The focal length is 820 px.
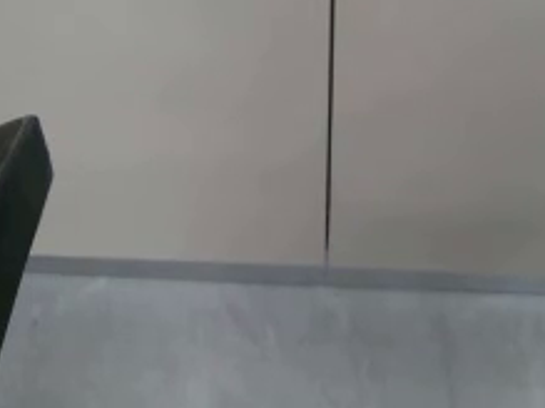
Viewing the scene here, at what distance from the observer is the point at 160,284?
2.974ft

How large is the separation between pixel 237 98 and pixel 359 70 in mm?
94

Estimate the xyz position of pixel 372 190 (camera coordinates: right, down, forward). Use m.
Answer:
(0.086, -0.012, 0.673)

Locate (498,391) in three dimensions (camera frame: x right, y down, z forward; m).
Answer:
(0.232, 0.190, 0.813)

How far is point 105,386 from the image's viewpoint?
83.4 centimetres

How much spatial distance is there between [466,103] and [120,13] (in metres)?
0.254

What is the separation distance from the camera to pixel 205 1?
525 mm

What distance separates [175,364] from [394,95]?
16.02 inches

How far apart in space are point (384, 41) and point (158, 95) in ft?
0.568

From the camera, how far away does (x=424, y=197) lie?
67.8 centimetres

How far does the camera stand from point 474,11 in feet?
1.696

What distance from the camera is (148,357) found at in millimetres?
852

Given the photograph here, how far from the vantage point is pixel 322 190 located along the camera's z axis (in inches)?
26.66

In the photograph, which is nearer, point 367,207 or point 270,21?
point 270,21

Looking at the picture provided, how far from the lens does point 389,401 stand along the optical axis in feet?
2.667

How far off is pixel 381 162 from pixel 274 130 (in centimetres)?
9.2

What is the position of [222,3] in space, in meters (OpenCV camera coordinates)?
(-0.031, -0.132, 0.525)

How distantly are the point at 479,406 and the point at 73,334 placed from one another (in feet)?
1.406

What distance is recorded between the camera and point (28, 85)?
59.8 cm
